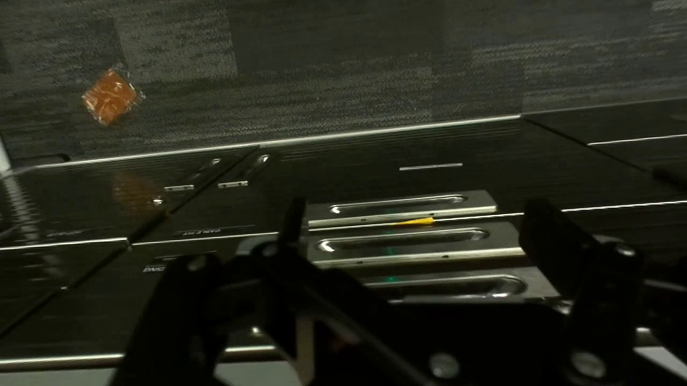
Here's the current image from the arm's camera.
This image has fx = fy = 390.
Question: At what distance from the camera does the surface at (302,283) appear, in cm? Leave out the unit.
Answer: 9.3

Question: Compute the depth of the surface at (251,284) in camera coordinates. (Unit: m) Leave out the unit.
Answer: 0.112

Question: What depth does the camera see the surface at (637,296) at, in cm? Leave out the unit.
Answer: 8.9

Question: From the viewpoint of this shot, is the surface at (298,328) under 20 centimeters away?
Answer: yes

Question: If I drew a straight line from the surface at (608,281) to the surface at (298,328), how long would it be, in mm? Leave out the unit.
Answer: 77

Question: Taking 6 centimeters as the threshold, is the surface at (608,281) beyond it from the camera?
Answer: yes

